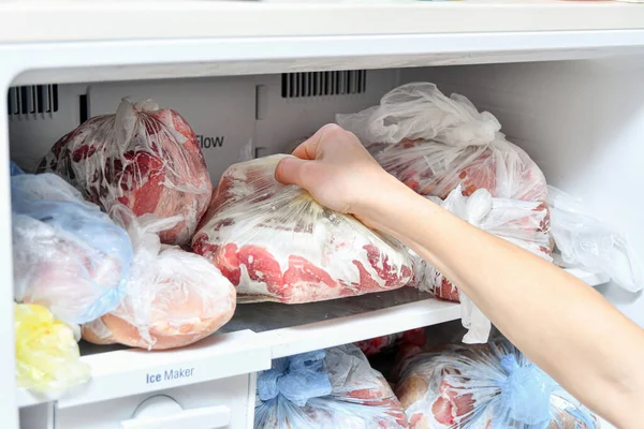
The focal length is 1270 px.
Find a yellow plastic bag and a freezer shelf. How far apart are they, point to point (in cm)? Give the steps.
Yellow plastic bag: pixel (46, 351), depth ≈ 110.7 cm
Freezer shelf: pixel (258, 342), depth ≈ 121.7 cm
Offset across the image ≈ 17.9 cm
Depth offset = 121.7 − 110.7 = 11.0 cm
Total distance = √(offset across the image² + depth offset²) = √(17.9² + 11.0²) = 21.0 cm
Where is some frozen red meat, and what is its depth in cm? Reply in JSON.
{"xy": [293, 241], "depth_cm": 127.1}
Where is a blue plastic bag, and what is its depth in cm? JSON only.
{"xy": [66, 250], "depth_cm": 113.8}
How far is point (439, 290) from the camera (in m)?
1.363
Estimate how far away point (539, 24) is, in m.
1.271
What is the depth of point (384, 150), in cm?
150.4
